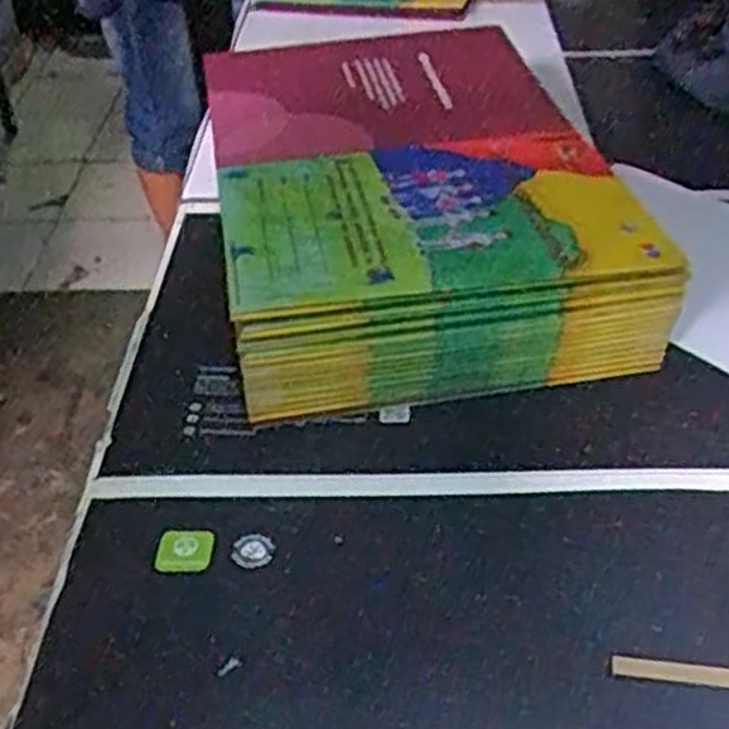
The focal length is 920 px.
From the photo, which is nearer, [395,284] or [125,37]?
[395,284]

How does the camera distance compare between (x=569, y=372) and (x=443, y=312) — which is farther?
(x=569, y=372)

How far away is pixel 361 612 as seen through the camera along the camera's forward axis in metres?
0.425

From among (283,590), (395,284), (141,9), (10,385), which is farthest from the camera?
(10,385)

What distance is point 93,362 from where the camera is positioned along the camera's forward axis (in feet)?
6.594

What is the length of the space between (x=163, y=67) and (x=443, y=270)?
1.314 meters

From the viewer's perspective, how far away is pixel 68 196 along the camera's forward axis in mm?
2704

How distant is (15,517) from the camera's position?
5.528ft

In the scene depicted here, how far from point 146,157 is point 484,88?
3.574ft

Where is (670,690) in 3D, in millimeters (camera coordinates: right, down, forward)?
(128, 136, 380)

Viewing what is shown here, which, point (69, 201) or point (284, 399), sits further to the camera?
point (69, 201)

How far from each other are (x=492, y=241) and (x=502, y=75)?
293mm

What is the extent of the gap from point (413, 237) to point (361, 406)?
0.098m

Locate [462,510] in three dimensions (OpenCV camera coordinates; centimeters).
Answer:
(5.0, 7.4, 46.6)

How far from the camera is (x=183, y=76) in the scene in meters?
1.605

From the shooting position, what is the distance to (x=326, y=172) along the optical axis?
0.590 meters

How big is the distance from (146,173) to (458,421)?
137.9 centimetres

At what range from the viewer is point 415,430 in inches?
20.51

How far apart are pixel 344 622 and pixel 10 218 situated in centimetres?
247.3

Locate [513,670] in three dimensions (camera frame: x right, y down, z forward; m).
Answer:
(0.065, 0.134, 0.399)

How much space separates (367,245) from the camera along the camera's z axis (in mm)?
508

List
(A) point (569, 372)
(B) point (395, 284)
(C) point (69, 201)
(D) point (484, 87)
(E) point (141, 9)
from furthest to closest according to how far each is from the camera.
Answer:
1. (C) point (69, 201)
2. (E) point (141, 9)
3. (D) point (484, 87)
4. (A) point (569, 372)
5. (B) point (395, 284)

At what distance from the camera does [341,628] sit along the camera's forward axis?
1.385ft
